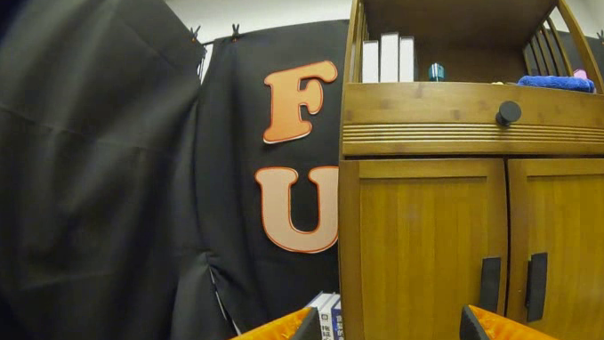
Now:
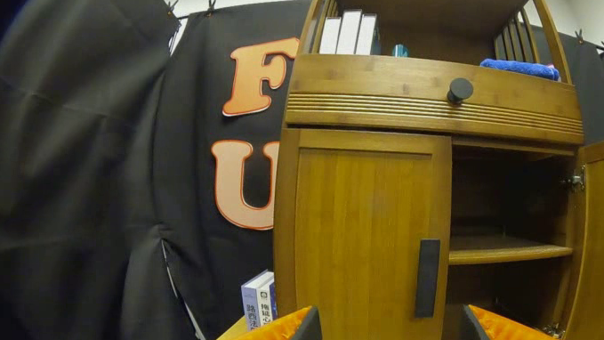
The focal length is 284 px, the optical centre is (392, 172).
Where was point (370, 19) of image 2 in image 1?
[408, 42]
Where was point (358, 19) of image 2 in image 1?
[395, 42]
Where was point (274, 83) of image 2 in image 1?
[312, 108]
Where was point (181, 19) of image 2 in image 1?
[207, 45]
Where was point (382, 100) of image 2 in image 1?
[434, 127]
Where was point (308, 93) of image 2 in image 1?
[362, 123]
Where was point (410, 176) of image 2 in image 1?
[467, 199]
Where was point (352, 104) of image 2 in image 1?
[407, 133]
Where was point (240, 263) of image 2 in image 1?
[291, 285]
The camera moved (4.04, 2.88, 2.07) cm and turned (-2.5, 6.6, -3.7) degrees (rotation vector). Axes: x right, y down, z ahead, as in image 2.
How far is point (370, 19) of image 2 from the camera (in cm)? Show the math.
Match in image 1: (408, 42)
Lens distortion: too large to triangulate
Depth ≈ 56.5 cm
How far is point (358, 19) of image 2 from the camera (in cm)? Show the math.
Match in image 1: (395, 42)
Lens distortion: too large to triangulate
Depth ≈ 55.6 cm
